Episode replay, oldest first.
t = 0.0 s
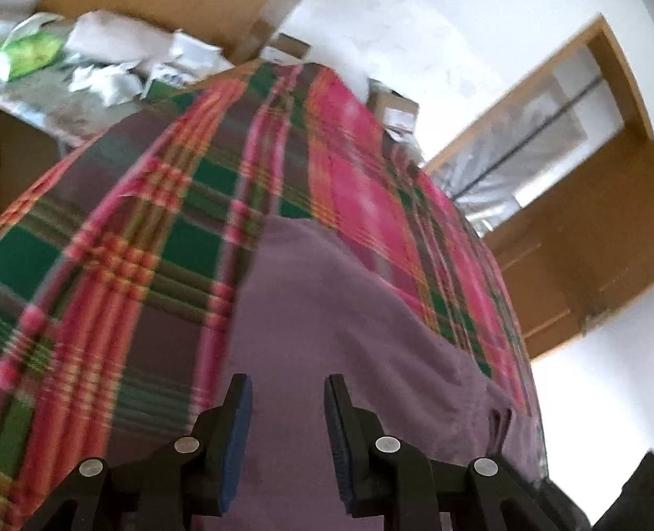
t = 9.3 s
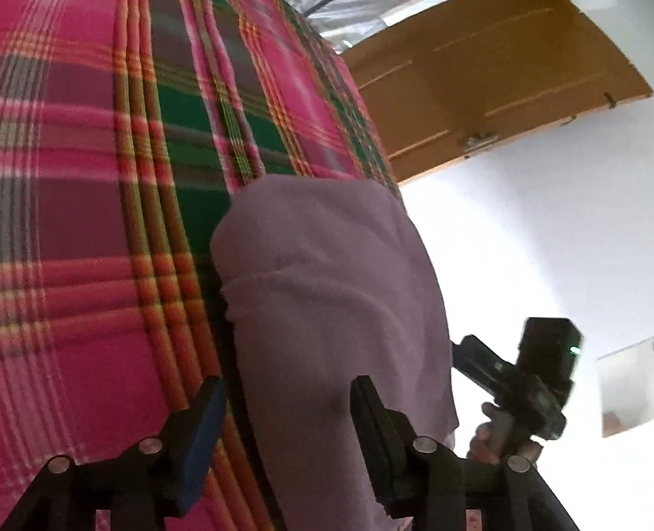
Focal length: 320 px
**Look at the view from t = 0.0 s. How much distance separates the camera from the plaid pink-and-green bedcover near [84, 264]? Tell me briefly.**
Approximately 130 millimeters.

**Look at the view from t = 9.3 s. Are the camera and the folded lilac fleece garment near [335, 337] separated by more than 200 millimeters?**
No.

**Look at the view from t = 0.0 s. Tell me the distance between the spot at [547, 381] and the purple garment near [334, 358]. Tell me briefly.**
About 1758 millimeters.

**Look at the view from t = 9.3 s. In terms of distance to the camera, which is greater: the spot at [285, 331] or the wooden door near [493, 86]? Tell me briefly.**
I'd go with the wooden door near [493, 86].

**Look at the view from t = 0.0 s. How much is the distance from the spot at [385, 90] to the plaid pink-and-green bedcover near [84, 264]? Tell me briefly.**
About 1447 millimeters.

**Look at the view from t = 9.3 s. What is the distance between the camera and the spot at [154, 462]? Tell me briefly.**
Estimated at 62 millimeters.

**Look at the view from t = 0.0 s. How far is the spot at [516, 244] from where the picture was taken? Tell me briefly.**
1816 millimeters from the camera.

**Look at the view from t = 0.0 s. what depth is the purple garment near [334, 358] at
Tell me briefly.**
172 millimeters or so.

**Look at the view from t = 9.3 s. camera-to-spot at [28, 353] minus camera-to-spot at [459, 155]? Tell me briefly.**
Just about -1199 millimeters.

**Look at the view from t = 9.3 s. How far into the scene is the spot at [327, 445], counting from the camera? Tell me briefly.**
I'd estimate 117 millimeters.

